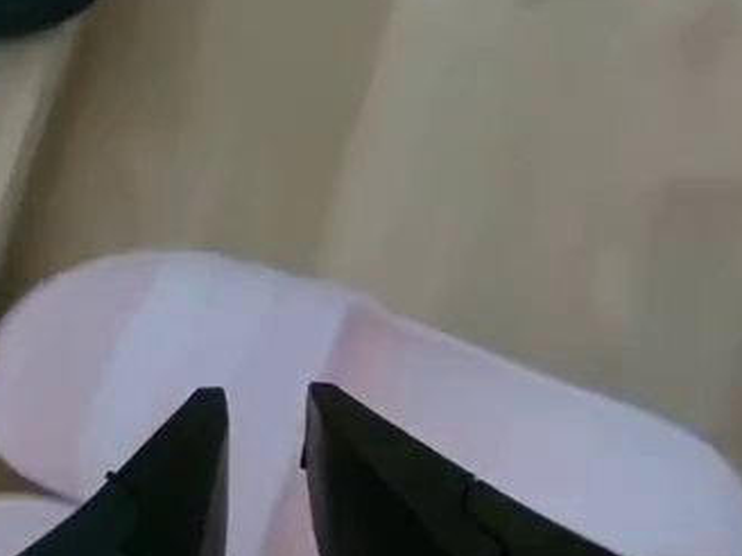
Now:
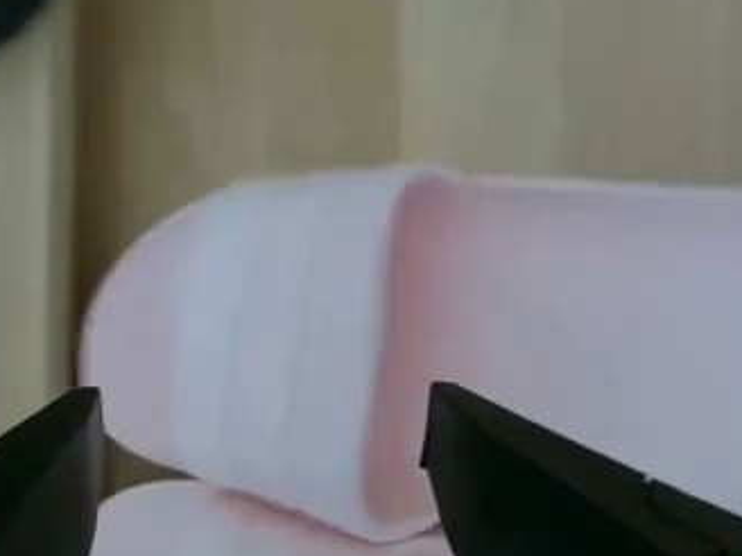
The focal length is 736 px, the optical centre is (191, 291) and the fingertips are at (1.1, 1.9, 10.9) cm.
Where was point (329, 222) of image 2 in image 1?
[280, 317]
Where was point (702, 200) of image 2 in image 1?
[551, 386]
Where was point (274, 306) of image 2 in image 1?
[222, 370]
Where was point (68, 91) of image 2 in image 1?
[49, 112]
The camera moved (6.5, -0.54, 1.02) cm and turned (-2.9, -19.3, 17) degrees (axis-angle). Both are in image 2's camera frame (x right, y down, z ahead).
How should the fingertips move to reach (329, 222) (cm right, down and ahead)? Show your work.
Same point in image 1: (280, 317)
Lens distortion: small
With the camera's turn undone = (280, 317) rotated by (2.9, 19.3, -17) degrees = (548, 211)
Parallax in x = 548 - 329 = 219 px
Pixels from centre = 548 - 191 = 357 px
Depth = (focal length × move right - pixels from centre × move ahead) / parallax = (736 × 6.5 - 357 × 1.02) / 219 = (4784 - 364.14) / 219 = 4419.86 / 219 = 20.2 cm
Right of the camera = (x - centre x) × depth / focal length = (329 - 191) × 20.2 / 736 = 3.8 cm
Down from the camera = (y - centre y) × depth / focal length = (222 - 291) × 20.2 / 736 = -1.9 cm
Offset = (right, down, depth) - fingertips = (3.8, -1.9, 20.2) - (1.1, 1.9, 10.9) = (2.7, -3.8, 9.3) cm
Between the fingers? no
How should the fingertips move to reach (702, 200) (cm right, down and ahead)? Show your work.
Same point in image 1: (551, 386)
Lens distortion: small
With the camera's turn undone = (551, 386) rotated by (2.9, 19.3, -17) degrees = (943, 186)
Parallax in x = 943 - 702 = 241 px
Pixels from centre = 943 - 191 = 752 px
Depth = (focal length × move right - pixels from centre × move ahead) / parallax = (736 × 6.5 - 752 × 1.02) / 241 = (4784 - 767.04) / 241 = 4016.96 / 241 = 16.7 cm
Right of the camera ≈ 11.8 cm
Down from the camera ≈ -2.1 cm
Offset = (right, down, depth) - fingertips = (11.8, -2.1, 16.7) - (1.1, 1.9, 10.9) = (10.7, -4.0, 5.8) cm
Between the fingers? no
